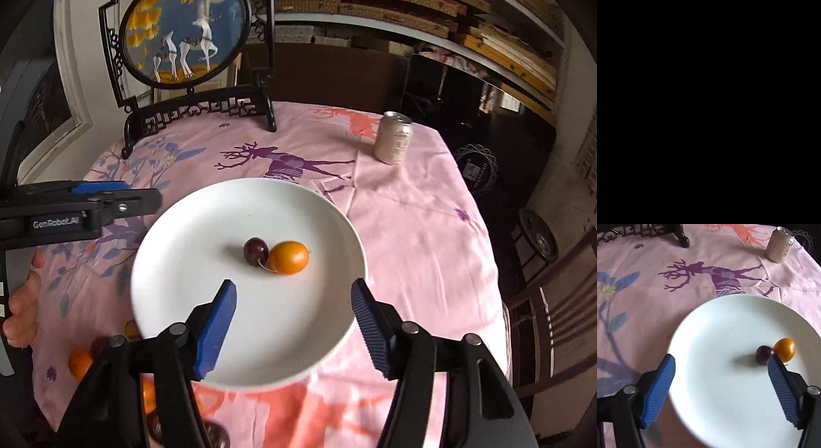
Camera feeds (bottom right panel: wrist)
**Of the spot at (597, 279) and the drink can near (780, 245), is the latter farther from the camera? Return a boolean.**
True

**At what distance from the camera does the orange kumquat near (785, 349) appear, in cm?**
~23.5 centimeters.

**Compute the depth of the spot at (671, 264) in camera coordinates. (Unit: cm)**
~34.7 centimeters.

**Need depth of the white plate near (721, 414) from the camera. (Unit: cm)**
~20.8 centimeters.

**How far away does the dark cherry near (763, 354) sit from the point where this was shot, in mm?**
~236 millimeters.

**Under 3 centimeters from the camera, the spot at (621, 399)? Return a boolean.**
False

